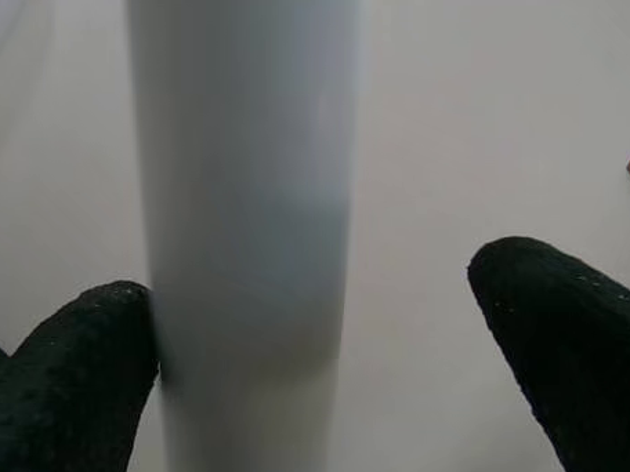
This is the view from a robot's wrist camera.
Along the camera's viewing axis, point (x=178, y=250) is 84 millimetres out.
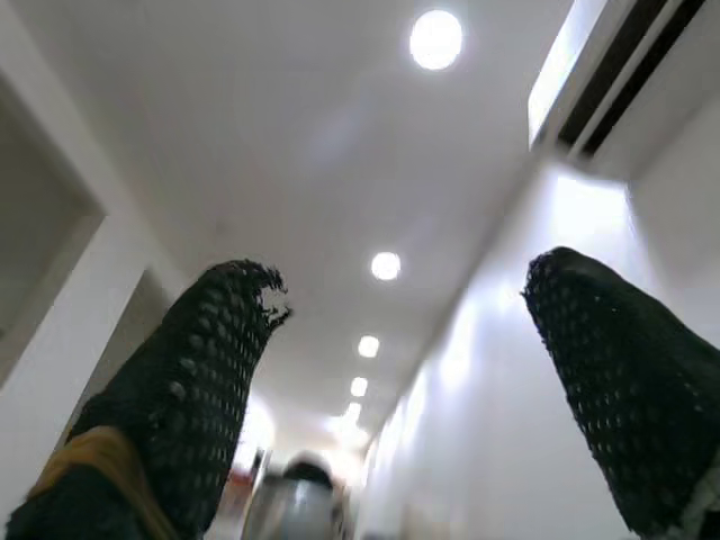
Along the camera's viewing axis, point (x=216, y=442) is 67 millimetres out.
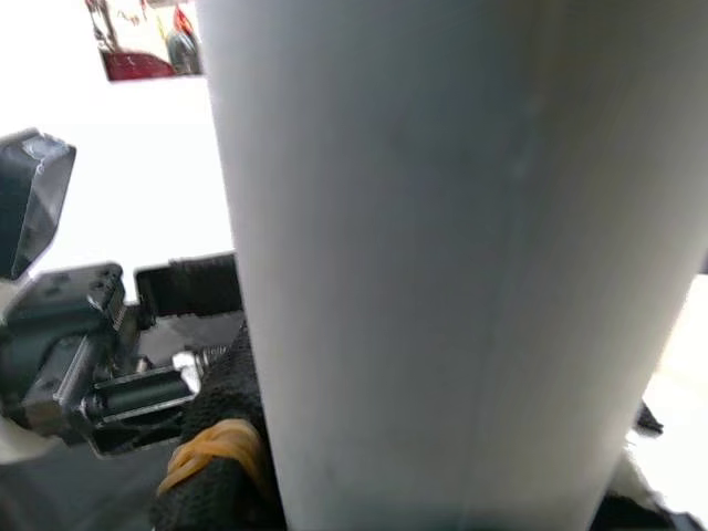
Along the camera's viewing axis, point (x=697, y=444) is 213 millimetres out.
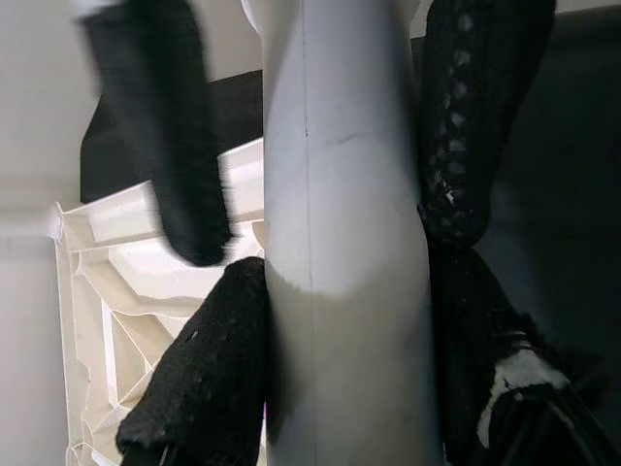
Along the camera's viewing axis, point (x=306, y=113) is 74 millimetres out.
